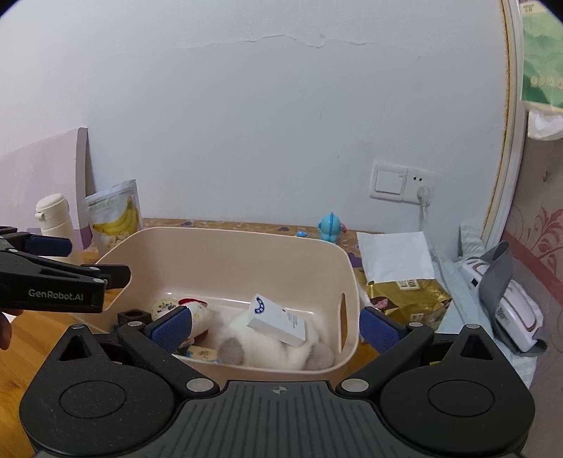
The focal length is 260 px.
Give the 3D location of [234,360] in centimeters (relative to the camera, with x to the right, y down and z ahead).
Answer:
(-4.3, 10.8, 23.5)

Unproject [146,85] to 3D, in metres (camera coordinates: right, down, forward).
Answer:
(-0.329, -0.403, 0.499)

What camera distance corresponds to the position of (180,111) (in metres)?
0.535

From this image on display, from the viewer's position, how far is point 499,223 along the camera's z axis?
55.3 cm

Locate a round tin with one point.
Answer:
(164, 305)

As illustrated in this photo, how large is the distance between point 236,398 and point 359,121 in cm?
59.8

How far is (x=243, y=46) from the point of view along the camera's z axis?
45.4cm

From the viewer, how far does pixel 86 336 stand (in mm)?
68

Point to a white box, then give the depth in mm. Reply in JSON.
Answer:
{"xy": [278, 319], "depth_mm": 244}

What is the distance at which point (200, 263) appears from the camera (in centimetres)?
37.2

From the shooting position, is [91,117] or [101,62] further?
[91,117]

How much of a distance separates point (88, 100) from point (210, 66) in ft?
1.257

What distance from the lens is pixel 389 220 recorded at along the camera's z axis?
2.074ft

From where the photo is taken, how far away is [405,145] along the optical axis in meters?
0.537

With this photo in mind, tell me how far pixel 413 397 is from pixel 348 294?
22.4 centimetres

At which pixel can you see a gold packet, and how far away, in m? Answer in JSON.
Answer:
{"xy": [401, 292], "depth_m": 0.321}

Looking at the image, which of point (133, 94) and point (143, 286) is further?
point (133, 94)

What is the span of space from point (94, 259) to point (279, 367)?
49.0 cm

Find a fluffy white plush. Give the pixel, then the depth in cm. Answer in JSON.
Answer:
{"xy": [267, 344], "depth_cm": 23.9}

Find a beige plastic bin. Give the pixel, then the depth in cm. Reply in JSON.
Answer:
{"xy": [225, 247], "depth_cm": 35.6}

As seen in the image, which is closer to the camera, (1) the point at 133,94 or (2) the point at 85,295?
(2) the point at 85,295

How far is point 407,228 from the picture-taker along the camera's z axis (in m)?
0.639
